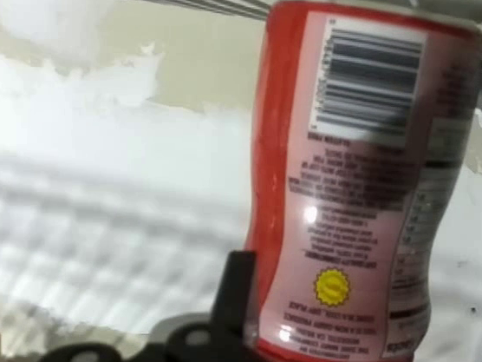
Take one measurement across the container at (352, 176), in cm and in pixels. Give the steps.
True size ≈ 6.0 cm
Edge pixels: (251, 189), (441, 219)
Apparent size = √((441 − 251)² + (219 − 189)²) = 192 px
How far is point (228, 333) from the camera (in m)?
0.117
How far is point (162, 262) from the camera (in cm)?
54.5
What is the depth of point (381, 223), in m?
0.187
